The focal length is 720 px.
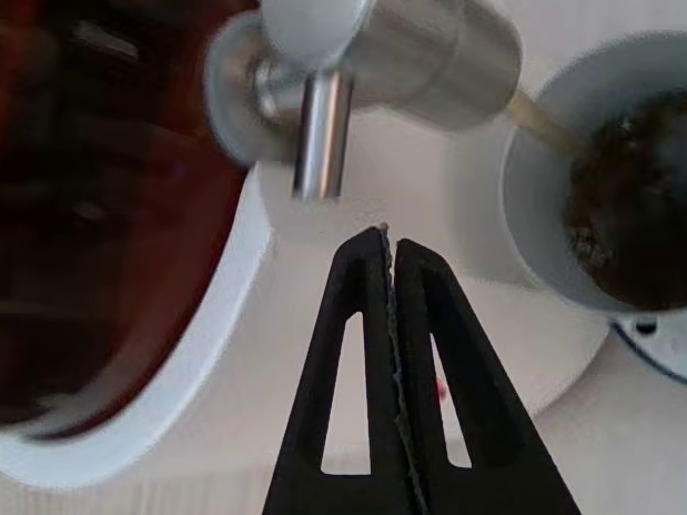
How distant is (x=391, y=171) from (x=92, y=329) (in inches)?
3.58

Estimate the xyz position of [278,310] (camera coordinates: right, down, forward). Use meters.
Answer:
(-0.017, 0.014, 0.185)

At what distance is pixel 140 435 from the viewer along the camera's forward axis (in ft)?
0.613

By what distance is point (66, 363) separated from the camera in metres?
0.180

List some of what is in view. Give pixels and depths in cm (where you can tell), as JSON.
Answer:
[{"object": "cup", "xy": [660, 199]}, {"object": "dispenser tap", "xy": [382, 44], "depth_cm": 13.1}]

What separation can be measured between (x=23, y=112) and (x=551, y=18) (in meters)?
0.316

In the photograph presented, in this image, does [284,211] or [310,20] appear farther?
[284,211]

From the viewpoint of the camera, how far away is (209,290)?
0.179 meters

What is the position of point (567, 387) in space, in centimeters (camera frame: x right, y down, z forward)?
(10.2, 6.0, 33.1)

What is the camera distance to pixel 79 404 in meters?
0.192

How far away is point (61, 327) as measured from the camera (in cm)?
17.4

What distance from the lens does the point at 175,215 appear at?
0.177m

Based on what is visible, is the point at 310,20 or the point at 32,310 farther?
the point at 32,310

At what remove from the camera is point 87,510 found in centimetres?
61.0

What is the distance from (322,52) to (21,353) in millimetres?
103

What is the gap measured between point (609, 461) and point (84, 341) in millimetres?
263

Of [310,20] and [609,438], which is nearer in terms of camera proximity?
[310,20]

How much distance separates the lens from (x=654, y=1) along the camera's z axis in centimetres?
36.2
